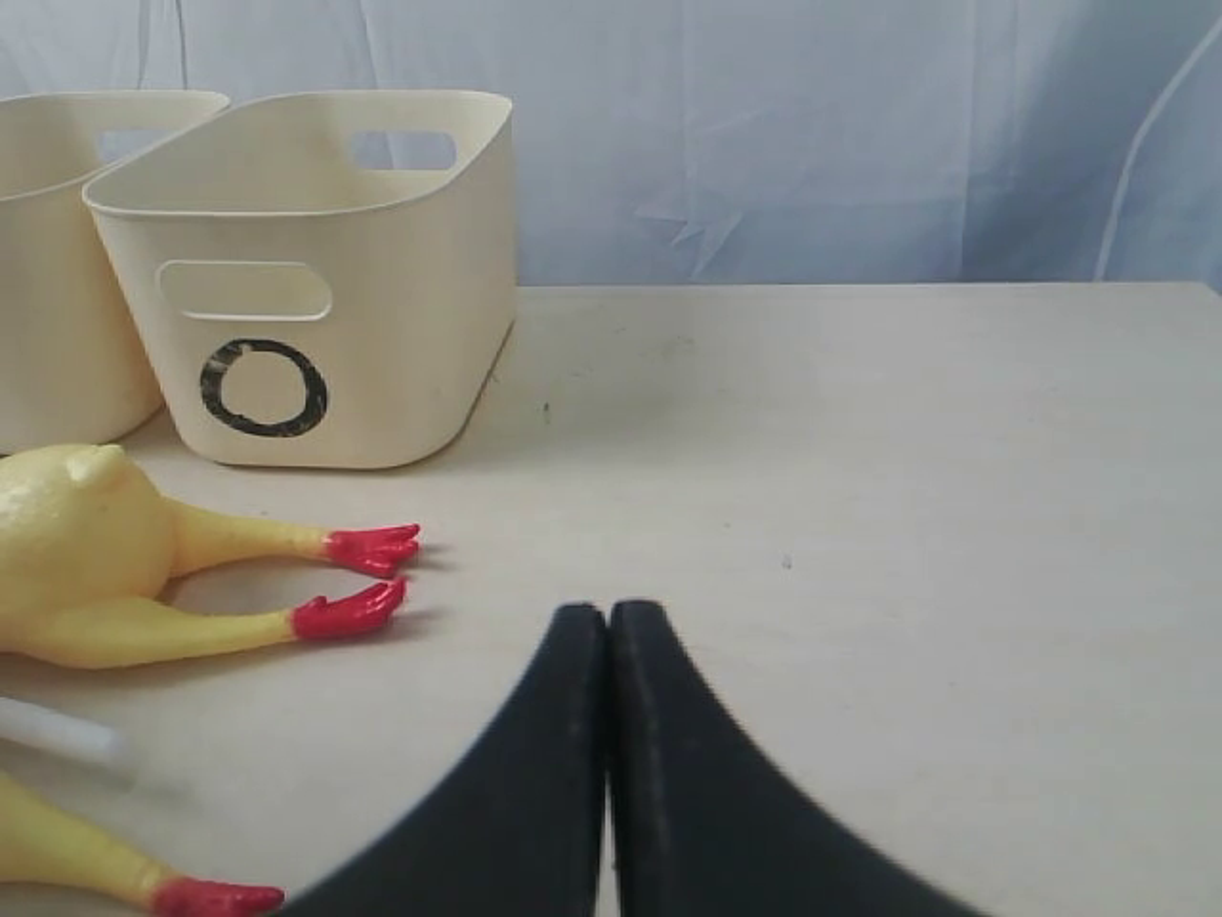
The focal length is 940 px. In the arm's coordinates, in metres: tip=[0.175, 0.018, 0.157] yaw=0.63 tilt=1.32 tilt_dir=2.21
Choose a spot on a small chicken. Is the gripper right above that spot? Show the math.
Small chicken: at (96, 543)
Spot straight below the gripper: below the image
Gap right in the image ≈ -0.196 m
Gap up in the image ≈ 0.193 m
Image right, in the arm's axes = (cos(yaw), sin(yaw)) = (cos(0.63), sin(0.63)) = (0.808, 0.589)
Image up, in the arm's axes = (-sin(yaw), cos(yaw)) = (-0.589, 0.808)
Move = gap right × image right + gap up × image up = -0.196 × (0.808, 0.589) + 0.193 × (-0.589, 0.808) = (-0.272, 0.041) m
Target = tip + move = (0.175, 0.018) + (-0.272, 0.041) = (-0.097, 0.059) m
Length of the move = √((-0.272)² + 0.041²) = 0.275 m
Lined up (within 0.02 m)? 0.275 ≥ 0.02, so no
